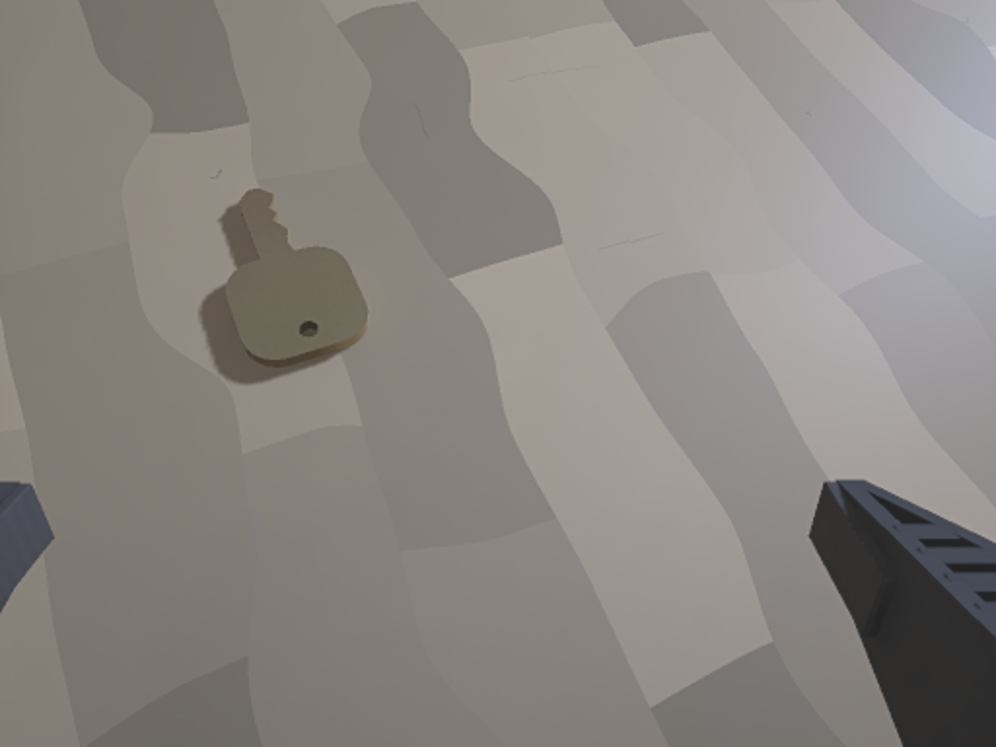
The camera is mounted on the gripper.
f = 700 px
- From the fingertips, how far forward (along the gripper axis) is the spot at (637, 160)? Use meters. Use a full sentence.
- In the gripper's forward direction, the gap from the tips to the spot at (637, 160) measures 0.123 m.
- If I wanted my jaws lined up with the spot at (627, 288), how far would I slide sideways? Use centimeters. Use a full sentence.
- The side offset from the fingertips to the spot at (627, 288) works out to 3.9 cm to the right.
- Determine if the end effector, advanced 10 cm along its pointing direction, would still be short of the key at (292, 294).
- No.
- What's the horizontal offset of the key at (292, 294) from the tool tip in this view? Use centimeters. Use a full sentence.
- The left/right gap between the gripper fingers and the key at (292, 294) measures 3.5 cm to the left.
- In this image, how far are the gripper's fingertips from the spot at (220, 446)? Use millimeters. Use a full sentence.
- Right now, the spot at (220, 446) is 63 mm from the gripper tips.
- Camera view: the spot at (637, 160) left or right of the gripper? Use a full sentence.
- To grasp the spot at (637, 160), the jaws have to slide right.
